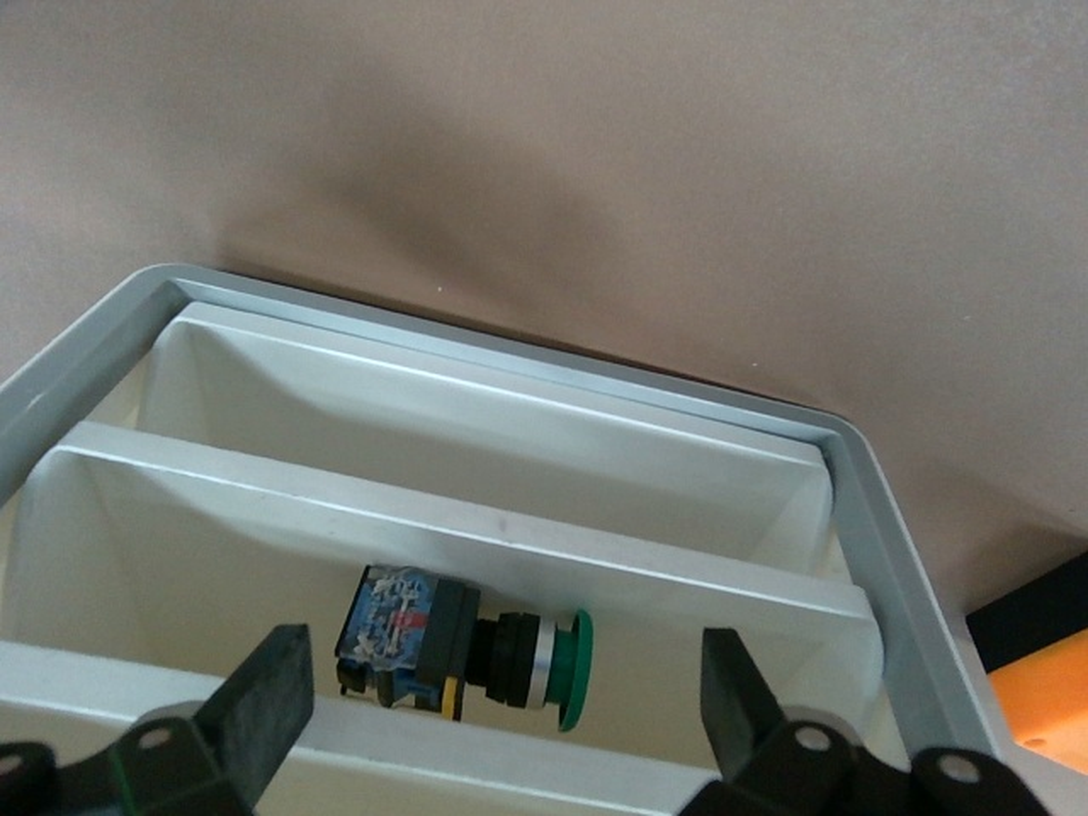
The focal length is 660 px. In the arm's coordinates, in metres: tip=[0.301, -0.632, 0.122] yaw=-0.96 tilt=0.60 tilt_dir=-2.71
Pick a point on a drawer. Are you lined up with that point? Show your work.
Drawer: at (509, 527)
Spot straight below the gripper: (508, 664)
Error right in the image ≈ -0.007 m
Error up in the image ≈ 0.000 m
Image right, in the arm's axes = (cos(yaw), sin(yaw)) = (cos(-0.96), sin(-0.96)) = (0.574, -0.819)
Image up, in the arm's axes = (-sin(yaw), cos(yaw)) = (0.819, 0.574)
Move = error right × image right + error up × image up = -0.007 × (0.574, -0.819) + 0.000 × (0.819, 0.574) = (-0.004, 0.006) m
New position = tip + move = (0.301, -0.632) + (-0.004, 0.006) = (0.297, -0.626) m
Length of the move = √((-0.004)² + 0.006²) = 0.007 m
Lined up (within 0.02 m)? 0.007 < 0.02, so yes
